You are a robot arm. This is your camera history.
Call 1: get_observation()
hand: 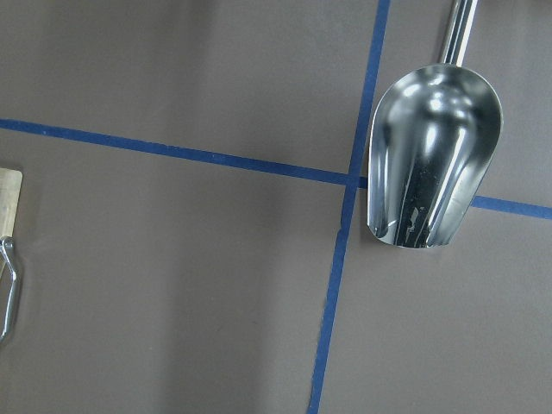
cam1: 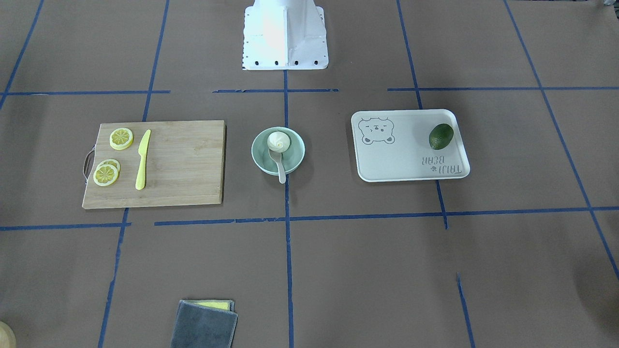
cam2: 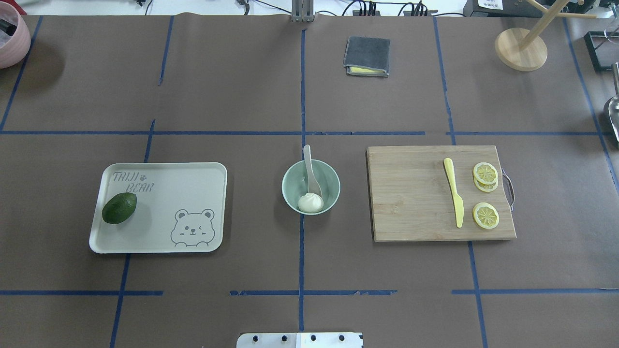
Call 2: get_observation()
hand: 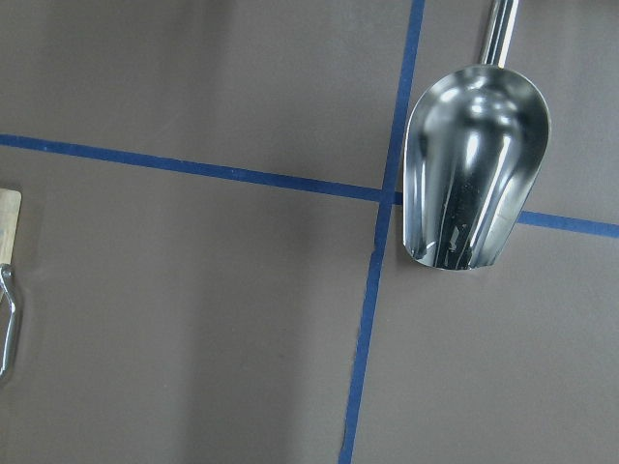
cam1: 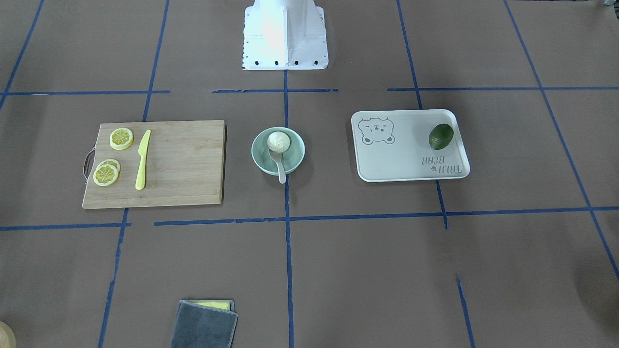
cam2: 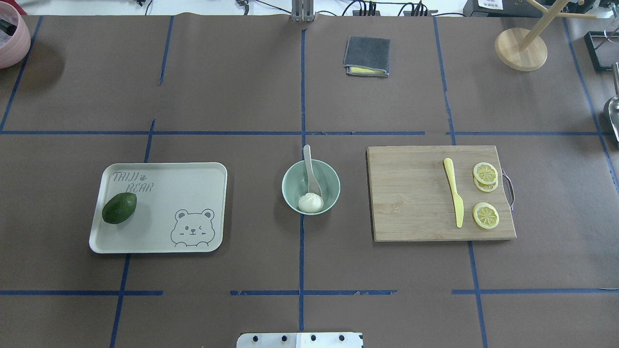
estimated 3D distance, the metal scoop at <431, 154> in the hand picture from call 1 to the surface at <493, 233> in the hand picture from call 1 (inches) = 4
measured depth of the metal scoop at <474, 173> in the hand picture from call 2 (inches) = 13
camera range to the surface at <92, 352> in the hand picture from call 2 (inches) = 14
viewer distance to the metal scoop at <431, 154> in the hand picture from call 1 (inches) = 13
